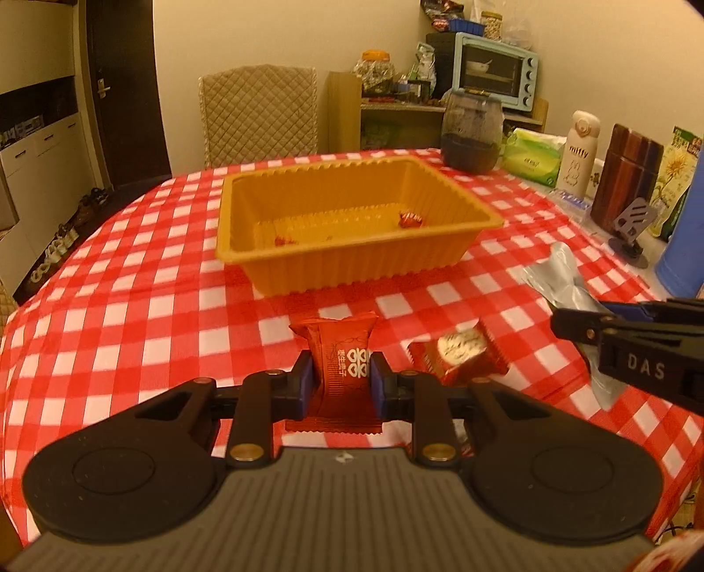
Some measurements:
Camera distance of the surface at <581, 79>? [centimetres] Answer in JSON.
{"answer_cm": 85.2}
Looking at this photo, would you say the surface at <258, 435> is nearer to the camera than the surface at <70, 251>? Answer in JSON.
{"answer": true}
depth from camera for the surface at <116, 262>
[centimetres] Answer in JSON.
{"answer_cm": 34.8}
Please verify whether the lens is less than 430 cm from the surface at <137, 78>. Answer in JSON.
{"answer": true}
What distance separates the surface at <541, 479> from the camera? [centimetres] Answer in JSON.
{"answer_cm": 4.5}
